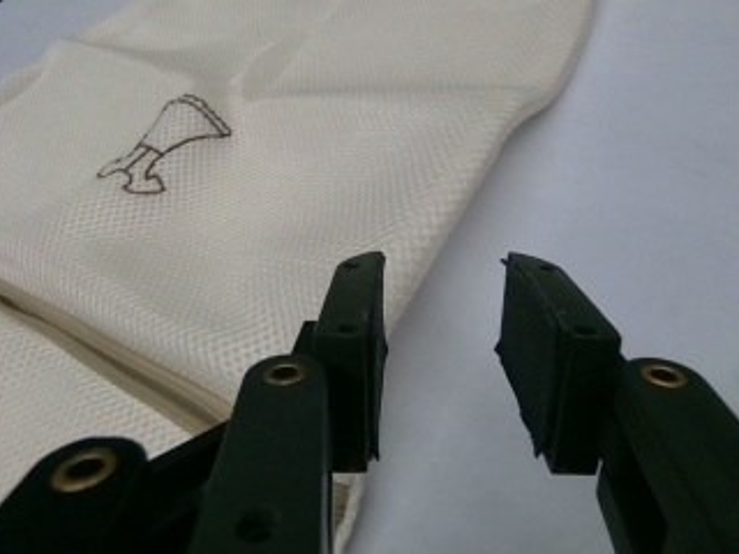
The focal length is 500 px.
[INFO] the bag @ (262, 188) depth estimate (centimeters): 27.2
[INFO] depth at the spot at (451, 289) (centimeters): 21.4
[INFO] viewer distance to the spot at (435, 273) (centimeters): 22.1
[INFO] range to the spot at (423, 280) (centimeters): 22.0
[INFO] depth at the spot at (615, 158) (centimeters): 23.6
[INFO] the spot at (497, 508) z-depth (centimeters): 16.1
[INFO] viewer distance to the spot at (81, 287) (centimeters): 24.2
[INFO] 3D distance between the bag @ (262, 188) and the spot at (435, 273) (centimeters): 11.0
